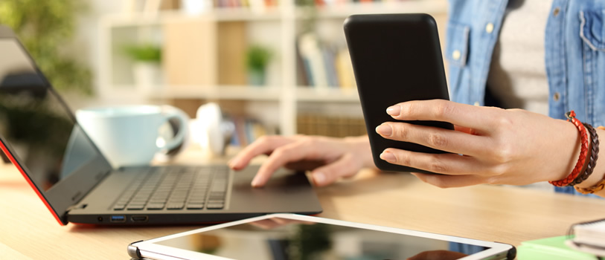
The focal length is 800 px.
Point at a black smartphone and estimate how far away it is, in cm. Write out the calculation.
Pixel: (396, 73)
Edges: (393, 13), (400, 171)
Apparent size = √((400 - 393)² + (171 - 13)²) = 158 px
True size ≈ 12.8 cm
Distance from the camera = focal length · true size / apparent size = 800 · 12.8 / 158 = 64.8 cm
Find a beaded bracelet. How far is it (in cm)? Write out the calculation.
Pixel: (581, 151)
Edges: (568, 183), (574, 112)
Apparent size = √((574 - 568)² + (183 - 112)²) = 71 px
True size ≈ 6.2 cm
Distance from the camera = focal length · true size / apparent size = 800 · 6.2 / 71 = 69.9 cm
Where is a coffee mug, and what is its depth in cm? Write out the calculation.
Pixel: (132, 131)
Edges: (82, 127), (186, 133)
Apparent size = √((186 - 82)² + (133 - 127)²) = 104 px
True size ≈ 13.0 cm
Distance from the camera = focal length · true size / apparent size = 800 · 13.0 / 104 = 100.0 cm
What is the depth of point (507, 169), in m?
0.665
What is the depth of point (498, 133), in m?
0.638
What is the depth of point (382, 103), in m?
0.672
